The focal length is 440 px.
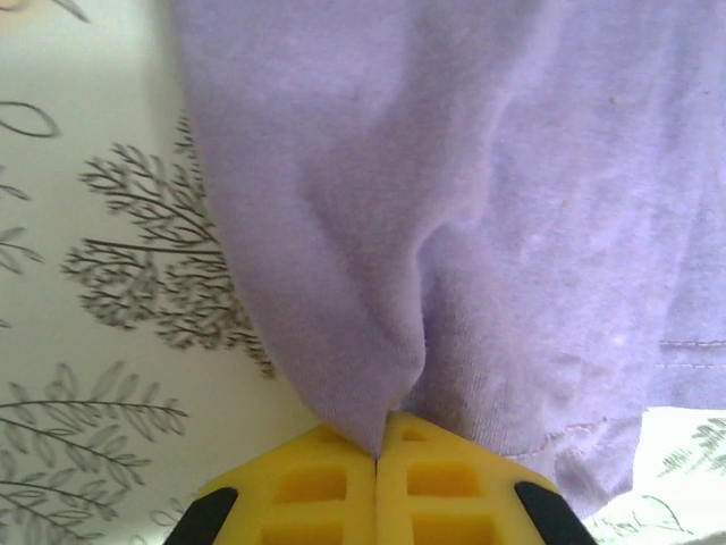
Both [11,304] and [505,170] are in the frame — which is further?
[505,170]

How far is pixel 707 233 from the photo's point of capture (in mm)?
114

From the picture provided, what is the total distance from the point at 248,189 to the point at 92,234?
0.026 metres

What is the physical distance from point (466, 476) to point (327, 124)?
0.064 meters

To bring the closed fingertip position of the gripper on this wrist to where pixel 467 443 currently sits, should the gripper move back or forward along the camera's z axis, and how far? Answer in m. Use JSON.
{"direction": "back", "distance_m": 0.019}

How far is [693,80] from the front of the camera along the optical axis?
10.1 cm

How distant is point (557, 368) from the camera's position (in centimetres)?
10.9

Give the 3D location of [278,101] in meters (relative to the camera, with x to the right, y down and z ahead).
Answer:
(-0.015, -0.030, 0.076)

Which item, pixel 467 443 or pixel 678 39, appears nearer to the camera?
pixel 467 443

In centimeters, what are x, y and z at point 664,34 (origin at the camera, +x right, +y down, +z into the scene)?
(6.5, -5.2, 9.6)

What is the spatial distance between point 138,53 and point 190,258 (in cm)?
3.3

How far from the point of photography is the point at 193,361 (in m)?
0.084

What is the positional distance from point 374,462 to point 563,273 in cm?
6.3

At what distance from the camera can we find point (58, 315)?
0.242 ft

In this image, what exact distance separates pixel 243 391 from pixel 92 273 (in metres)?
0.035

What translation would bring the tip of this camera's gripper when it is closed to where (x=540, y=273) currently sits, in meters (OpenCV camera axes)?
(0.038, -0.034, 0.008)

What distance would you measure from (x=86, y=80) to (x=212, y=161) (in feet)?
0.069

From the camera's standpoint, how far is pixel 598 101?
0.315ft

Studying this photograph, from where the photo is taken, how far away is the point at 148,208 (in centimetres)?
7.4

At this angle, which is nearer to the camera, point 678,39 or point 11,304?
point 11,304

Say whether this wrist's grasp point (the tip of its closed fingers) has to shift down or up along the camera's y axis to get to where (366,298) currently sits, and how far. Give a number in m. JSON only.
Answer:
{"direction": "up", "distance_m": 0.030}

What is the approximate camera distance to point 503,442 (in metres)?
0.103

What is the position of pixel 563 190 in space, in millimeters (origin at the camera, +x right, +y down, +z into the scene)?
(44, -18, 98)

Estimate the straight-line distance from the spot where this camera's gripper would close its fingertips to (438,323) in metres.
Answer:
0.027

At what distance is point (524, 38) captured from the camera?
0.279ft
